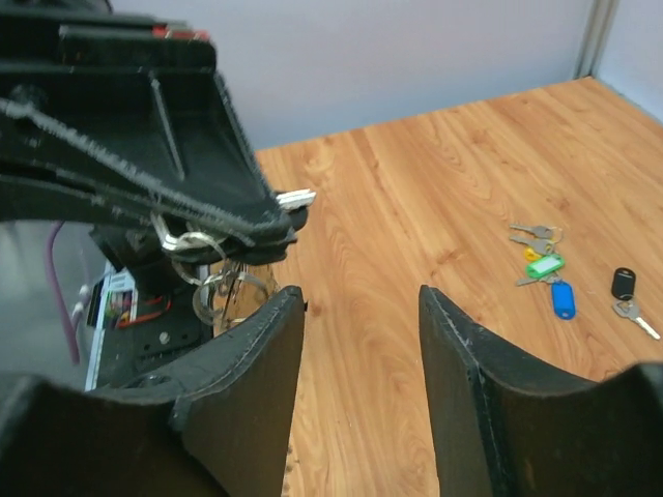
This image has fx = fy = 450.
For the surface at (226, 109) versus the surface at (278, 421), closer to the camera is the surface at (278, 421).
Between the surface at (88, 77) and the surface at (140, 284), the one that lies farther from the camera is the surface at (140, 284).
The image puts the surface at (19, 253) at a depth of 63 cm.
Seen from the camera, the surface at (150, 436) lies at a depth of 5 cm.
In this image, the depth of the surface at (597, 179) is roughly 59 cm.
